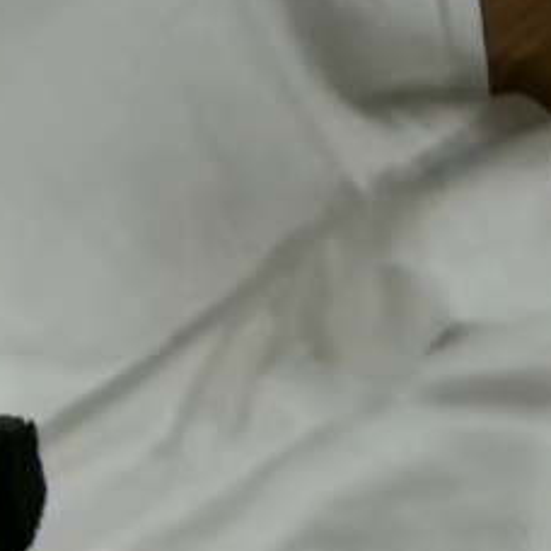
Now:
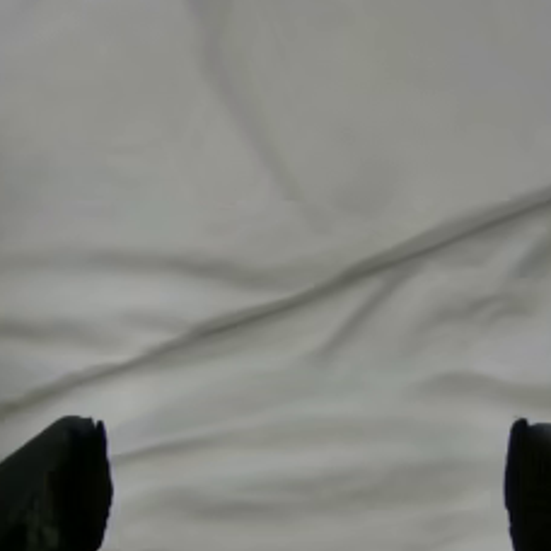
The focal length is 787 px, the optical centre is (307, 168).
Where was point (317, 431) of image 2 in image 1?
out of view
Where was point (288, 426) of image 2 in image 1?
out of view
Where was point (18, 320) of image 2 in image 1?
out of view
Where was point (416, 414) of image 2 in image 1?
out of view
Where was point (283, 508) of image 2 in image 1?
out of view
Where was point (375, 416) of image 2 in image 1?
out of view
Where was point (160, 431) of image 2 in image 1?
out of view
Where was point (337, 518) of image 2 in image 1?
out of view
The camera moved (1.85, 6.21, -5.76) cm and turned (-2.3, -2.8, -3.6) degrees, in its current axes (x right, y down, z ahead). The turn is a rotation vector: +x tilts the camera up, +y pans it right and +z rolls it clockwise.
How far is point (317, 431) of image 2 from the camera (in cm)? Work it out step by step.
In image 1: out of view, so can't triangulate
Depth ≈ 29.8 cm
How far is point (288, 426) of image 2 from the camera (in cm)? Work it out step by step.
In image 1: out of view, so can't triangulate
Depth ≈ 30.4 cm
